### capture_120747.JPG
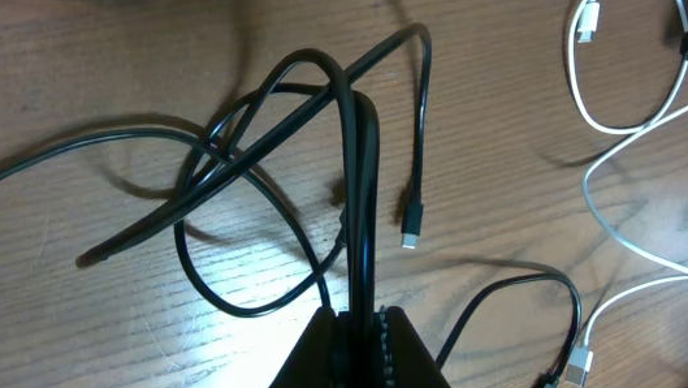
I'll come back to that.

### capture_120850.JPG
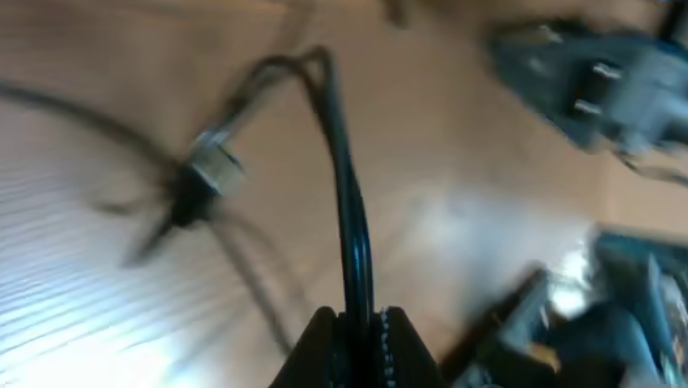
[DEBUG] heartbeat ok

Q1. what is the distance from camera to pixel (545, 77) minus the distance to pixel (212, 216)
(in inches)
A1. -1.5

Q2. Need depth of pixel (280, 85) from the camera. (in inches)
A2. 11.1

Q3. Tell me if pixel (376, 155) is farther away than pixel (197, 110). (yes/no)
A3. yes

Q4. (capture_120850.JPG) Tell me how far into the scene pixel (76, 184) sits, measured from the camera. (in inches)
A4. 8.3

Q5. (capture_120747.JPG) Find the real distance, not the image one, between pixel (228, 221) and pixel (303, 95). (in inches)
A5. 2.9

